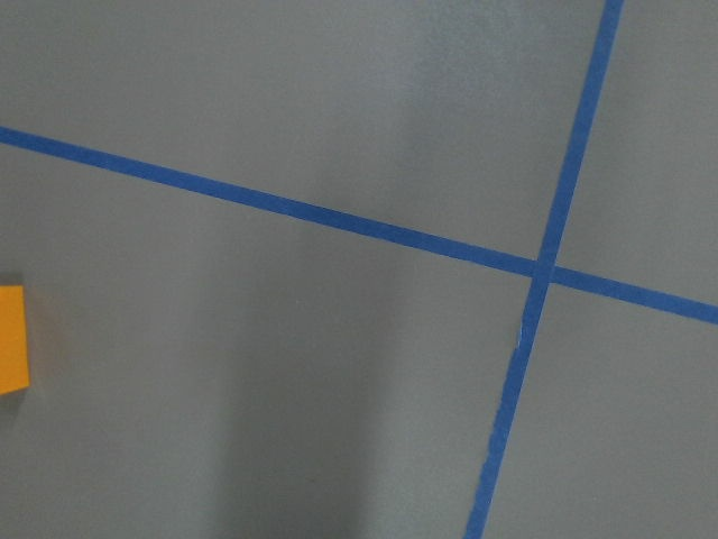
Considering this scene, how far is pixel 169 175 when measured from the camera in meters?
0.314

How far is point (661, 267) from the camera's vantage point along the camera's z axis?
0.292m

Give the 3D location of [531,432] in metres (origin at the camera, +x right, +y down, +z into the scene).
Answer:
(0.098, 0.095, 0.298)

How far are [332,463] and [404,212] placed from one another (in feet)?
0.504

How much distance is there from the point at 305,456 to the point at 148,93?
239 mm

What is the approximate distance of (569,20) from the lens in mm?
296

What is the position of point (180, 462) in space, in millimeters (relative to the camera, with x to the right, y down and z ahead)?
(-109, 118, 315)

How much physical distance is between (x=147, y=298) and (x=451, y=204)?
19.1 centimetres

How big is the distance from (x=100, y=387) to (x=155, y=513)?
84mm

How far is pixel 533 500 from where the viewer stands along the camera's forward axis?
0.977 feet

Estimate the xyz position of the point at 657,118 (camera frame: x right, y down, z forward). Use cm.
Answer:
(16.8, -8.4, 29.2)

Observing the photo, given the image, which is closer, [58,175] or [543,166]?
[543,166]

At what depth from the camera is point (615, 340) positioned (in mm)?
294

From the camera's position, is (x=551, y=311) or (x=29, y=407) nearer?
(x=551, y=311)

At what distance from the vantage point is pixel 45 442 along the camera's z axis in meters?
0.322

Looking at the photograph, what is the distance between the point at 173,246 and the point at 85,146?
83 millimetres

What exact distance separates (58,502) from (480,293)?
0.289m

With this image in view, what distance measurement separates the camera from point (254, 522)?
1.021 ft

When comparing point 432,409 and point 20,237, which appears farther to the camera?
point 20,237

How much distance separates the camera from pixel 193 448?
0.314m

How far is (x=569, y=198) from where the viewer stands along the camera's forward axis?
0.971ft
